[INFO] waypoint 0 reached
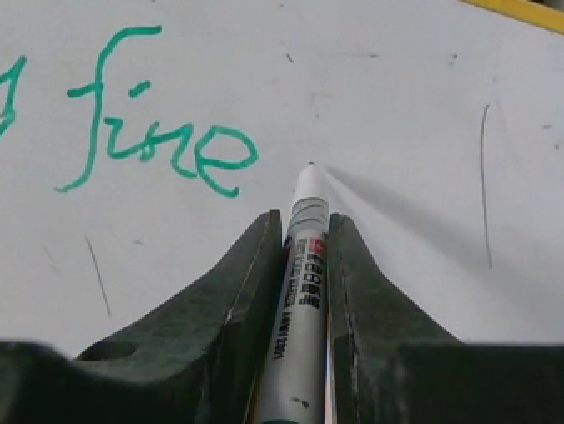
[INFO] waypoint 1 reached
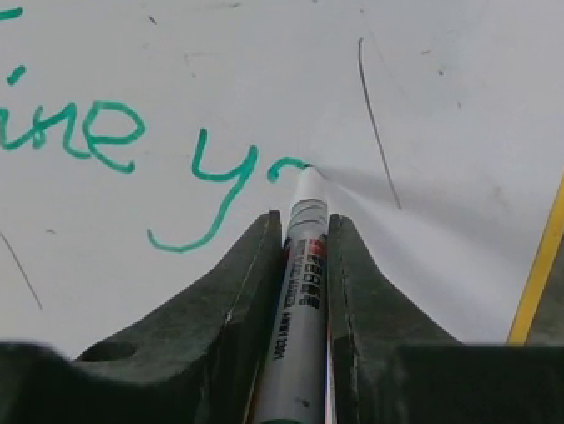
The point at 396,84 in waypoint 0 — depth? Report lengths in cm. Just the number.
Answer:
19.6
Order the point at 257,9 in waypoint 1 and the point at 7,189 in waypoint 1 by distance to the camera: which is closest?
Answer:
point at 257,9 in waypoint 1
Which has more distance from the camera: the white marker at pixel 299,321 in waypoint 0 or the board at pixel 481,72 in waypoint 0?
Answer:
board
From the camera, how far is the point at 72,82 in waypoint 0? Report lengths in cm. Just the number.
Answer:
21.6
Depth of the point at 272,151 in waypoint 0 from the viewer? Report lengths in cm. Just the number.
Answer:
21.4
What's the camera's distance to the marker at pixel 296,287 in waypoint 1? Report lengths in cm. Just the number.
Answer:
12.0
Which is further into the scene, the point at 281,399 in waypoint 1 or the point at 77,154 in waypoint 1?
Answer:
point at 77,154 in waypoint 1
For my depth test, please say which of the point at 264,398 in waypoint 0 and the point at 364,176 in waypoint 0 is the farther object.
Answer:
point at 364,176 in waypoint 0
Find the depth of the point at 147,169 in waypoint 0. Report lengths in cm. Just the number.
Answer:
22.5
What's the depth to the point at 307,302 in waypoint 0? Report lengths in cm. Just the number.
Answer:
11.2
